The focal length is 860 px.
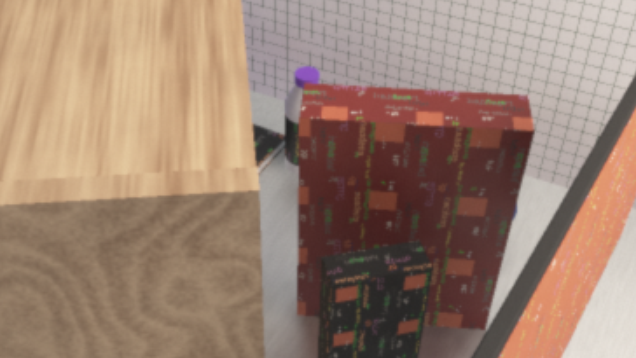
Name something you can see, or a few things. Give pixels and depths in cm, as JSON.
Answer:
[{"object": "box", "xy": [371, 318], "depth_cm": 79.2}]

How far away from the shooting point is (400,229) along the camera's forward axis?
0.848 m

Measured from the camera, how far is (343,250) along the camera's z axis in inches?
34.40

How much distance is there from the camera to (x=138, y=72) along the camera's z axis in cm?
37.0

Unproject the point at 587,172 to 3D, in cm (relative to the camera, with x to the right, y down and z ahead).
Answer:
(13.0, -0.3, 42.3)

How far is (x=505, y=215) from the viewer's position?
0.826m

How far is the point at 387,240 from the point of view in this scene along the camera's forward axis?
0.859 meters

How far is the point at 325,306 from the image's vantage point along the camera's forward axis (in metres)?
0.789

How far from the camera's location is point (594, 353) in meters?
0.921

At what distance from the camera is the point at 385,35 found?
1.261 m
